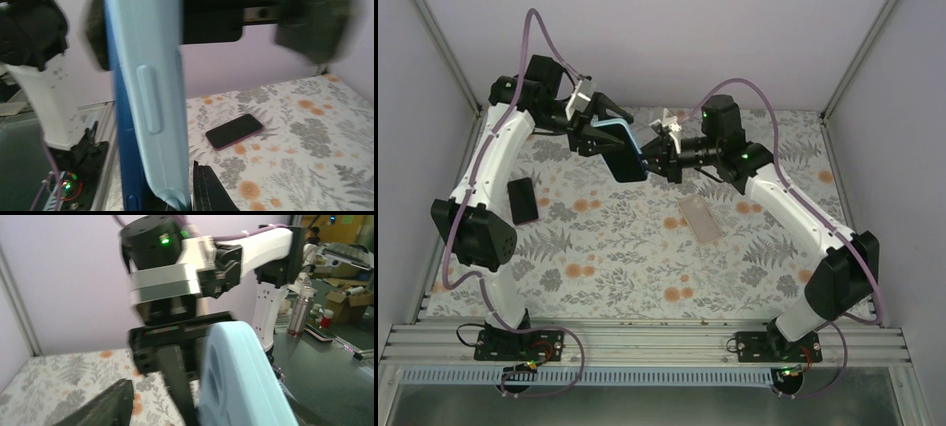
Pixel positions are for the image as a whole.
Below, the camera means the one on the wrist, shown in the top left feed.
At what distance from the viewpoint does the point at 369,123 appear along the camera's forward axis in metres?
0.491

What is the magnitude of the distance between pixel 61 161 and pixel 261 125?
484mm

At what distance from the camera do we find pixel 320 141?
0.476 metres

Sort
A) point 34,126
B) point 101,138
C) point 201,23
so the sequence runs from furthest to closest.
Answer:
1. point 34,126
2. point 101,138
3. point 201,23

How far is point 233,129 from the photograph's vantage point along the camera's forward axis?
1.780 ft

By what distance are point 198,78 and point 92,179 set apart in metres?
0.454

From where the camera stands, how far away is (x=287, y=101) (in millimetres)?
600

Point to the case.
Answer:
(159, 111)

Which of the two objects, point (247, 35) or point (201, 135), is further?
point (247, 35)

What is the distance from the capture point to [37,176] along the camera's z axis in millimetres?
534

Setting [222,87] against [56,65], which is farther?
[222,87]

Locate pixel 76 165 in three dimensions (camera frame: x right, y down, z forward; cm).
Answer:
(-24.6, 13.3, 43.7)

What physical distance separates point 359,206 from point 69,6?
0.808 metres

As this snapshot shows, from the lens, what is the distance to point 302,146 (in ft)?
1.557

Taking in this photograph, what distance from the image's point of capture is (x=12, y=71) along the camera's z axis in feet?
0.932

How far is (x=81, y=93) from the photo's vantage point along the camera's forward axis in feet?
2.379

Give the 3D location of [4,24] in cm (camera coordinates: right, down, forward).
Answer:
(-21.0, -9.3, 22.7)

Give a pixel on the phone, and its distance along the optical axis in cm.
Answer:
(234, 131), 53.6 cm

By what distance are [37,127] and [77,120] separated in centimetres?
45.7
